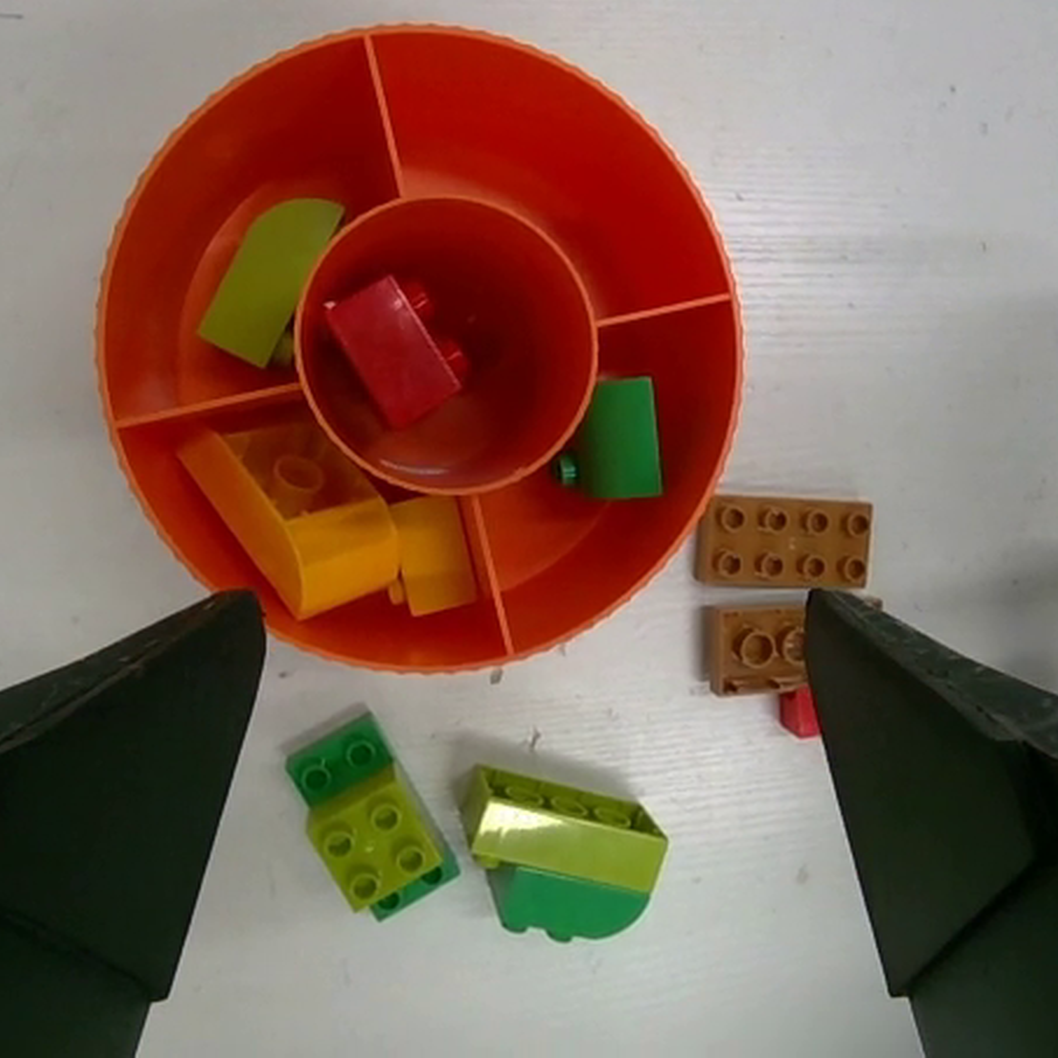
<question>To swap the places of the small red lego near (407, 367) and the green lego near (568, 907), which way in the image must the small red lego near (407, 367) move, left or right?</question>
<answer>Right</answer>
<question>For the green lego near (568, 907) to have a larger x coordinate than the lime-on-green lego near (253, 309), which way must the x-axis increase across the image: right or left?</question>
<answer>Right</answer>
<question>Would it be wrong to call the green lego near (568, 907) the larger one compared with the round orange dish near (440, 129)?</question>
<answer>Yes</answer>
